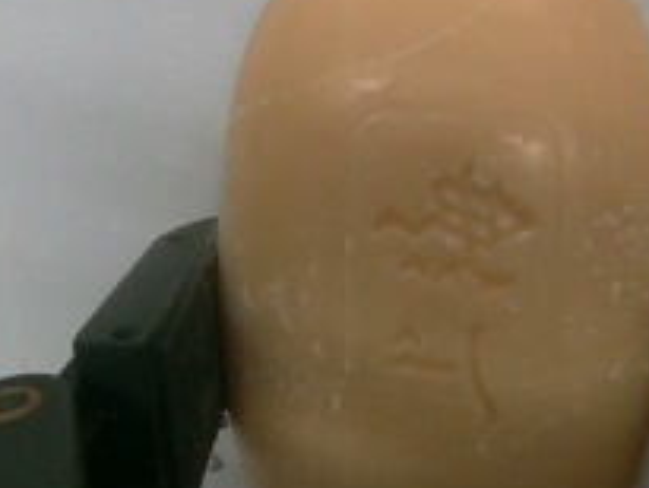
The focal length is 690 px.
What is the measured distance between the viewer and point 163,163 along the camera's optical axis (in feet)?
0.337

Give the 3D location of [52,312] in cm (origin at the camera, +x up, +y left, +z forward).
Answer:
(-1.0, 4.1, 10.7)

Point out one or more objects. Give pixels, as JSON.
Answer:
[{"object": "soap", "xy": [447, 264]}]

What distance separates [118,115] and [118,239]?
0.018 meters

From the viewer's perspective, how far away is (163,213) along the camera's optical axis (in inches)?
4.08

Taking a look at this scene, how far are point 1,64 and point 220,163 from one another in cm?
3.6

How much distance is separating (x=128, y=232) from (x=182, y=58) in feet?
0.087

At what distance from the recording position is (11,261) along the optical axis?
10.7 centimetres

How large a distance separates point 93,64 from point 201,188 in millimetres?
23

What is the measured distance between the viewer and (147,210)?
0.104m

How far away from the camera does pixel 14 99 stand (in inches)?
4.08

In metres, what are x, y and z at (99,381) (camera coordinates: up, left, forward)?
(-0.013, 0.022, 0.070)

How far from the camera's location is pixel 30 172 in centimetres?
10.5

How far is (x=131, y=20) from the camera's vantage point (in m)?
0.100

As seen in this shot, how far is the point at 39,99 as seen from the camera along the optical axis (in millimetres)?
103
